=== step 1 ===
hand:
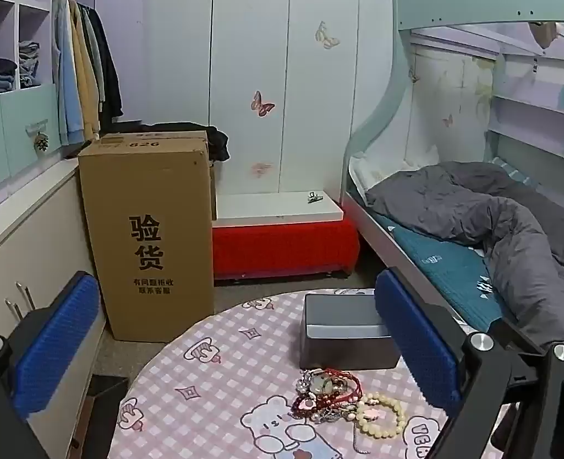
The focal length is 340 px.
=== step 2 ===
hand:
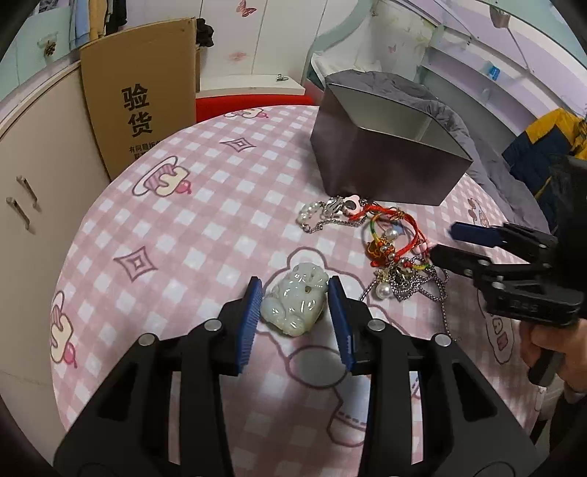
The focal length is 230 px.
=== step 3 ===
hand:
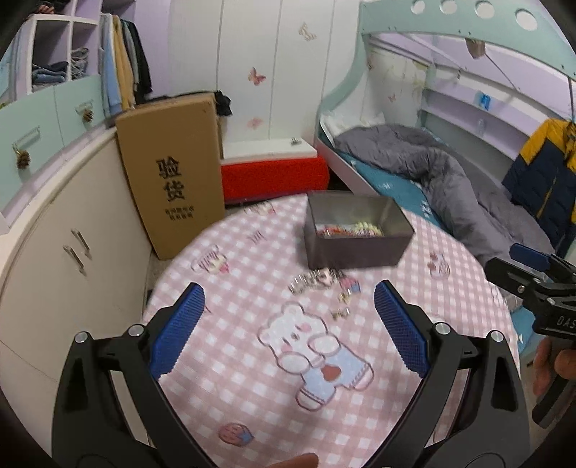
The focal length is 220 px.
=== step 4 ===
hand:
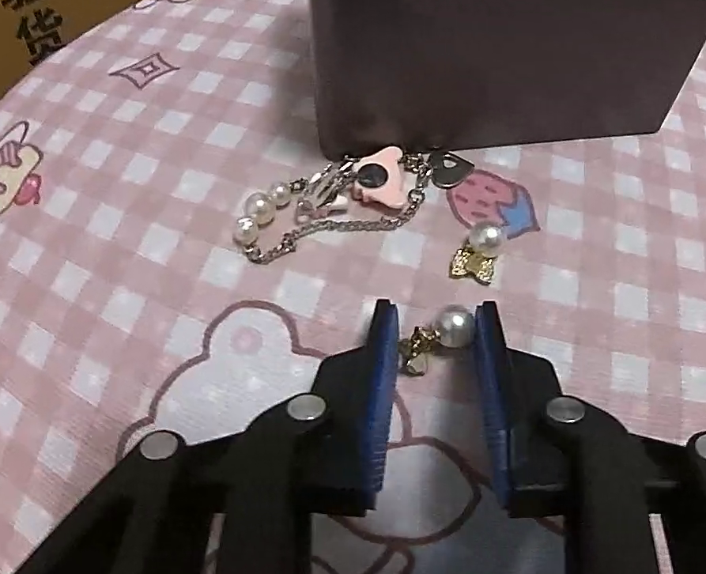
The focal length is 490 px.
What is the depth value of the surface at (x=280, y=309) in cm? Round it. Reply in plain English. 13 cm.
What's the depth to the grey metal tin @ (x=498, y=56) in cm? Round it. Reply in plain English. Around 13 cm.
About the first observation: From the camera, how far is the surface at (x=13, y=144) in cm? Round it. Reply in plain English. The camera is 70 cm from the surface at (x=13, y=144).
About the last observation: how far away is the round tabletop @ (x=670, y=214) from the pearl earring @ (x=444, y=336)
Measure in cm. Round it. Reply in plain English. They're about 10 cm apart.
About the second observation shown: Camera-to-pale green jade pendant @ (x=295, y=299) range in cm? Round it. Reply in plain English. The pale green jade pendant @ (x=295, y=299) sits about 12 cm away.
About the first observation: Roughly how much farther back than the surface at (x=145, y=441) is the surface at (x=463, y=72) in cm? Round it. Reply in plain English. That's about 148 cm.
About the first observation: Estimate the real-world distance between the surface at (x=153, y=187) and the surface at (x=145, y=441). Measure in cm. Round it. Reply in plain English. Roughly 85 cm in a straight line.
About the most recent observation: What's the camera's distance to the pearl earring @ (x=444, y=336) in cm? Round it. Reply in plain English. Its depth is about 13 cm.
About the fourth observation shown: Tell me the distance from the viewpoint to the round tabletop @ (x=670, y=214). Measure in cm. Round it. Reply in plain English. Around 15 cm.
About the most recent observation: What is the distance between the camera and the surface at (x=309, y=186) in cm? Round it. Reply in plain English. It's 15 cm away.
